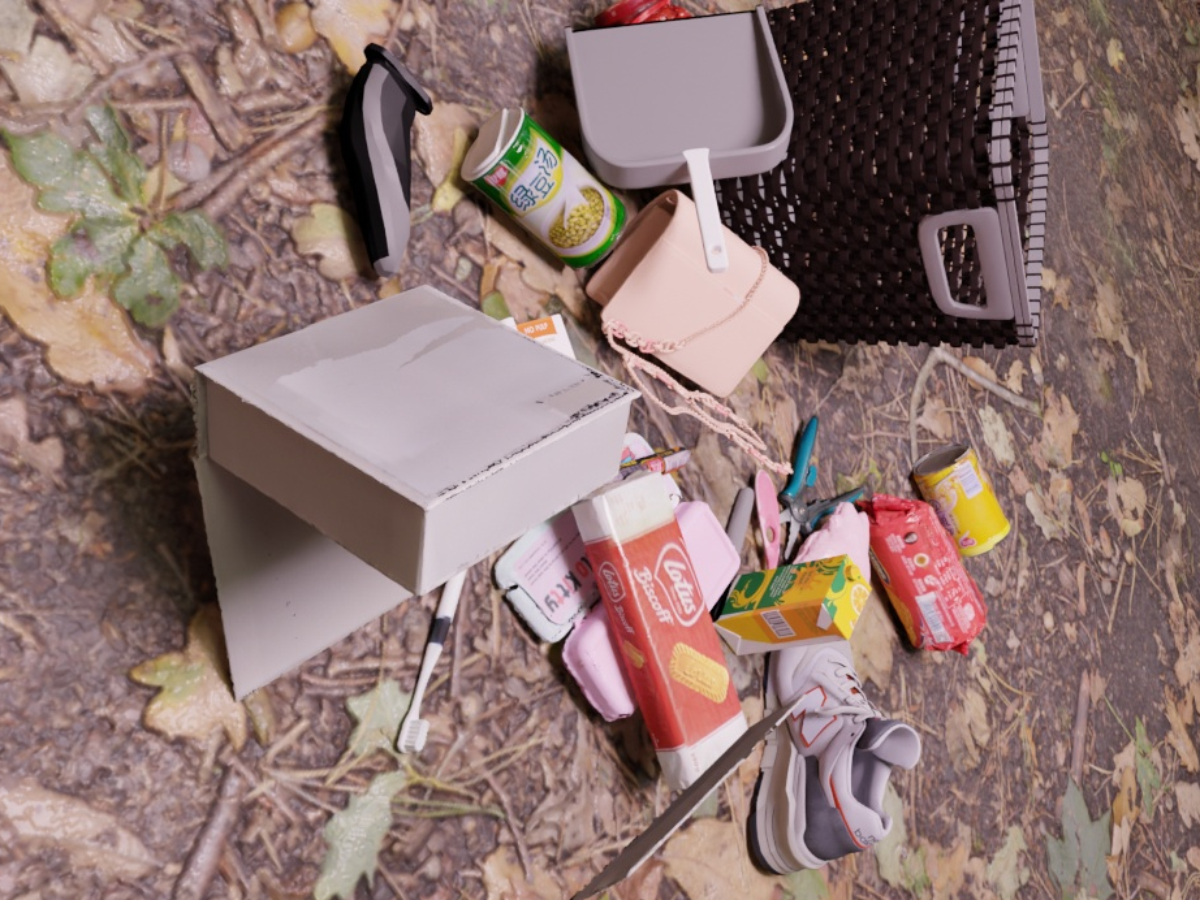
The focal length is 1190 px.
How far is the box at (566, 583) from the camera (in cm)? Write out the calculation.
Opposite edges: (552, 644), (703, 502)
True size across the line of sight ≈ 15.8 cm
Size in pixels = √((703 − 552)² + (644 − 502)²) = 207 px
Distance from the camera = focal length × true size / size in pixels = 1190 × 15.8 / 207 = 90.8 cm
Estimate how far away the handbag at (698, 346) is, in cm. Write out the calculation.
Opposite edges: (668, 190), (781, 477)
True size across the line of sight ≈ 24.3 cm
Size in pixels = √((781 − 668)² + (477 − 190)²) = 308 px
Distance from the camera = focal length × true size / size in pixels = 1190 × 24.3 / 308 = 93.9 cm
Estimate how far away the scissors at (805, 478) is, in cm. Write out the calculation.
Opposite edges: (816, 416), (780, 563)
True size across the line of sight ≈ 14.1 cm
Size in pixels = √((816 − 780)² + (563 − 416)²) = 151 px
Distance from the camera = focal length × true size / size in pixels = 1190 × 14.1 / 151 = 111.1 cm
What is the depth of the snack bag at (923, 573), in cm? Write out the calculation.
Opposite edges: (883, 493), (964, 654)
True size across the line of sight ≈ 17.4 cm
Size in pixels = √((964 − 883)² + (654 − 493)²) = 180 px
Distance from the camera = focal length × true size / size in pixels = 1190 × 17.4 / 180 = 115.0 cm
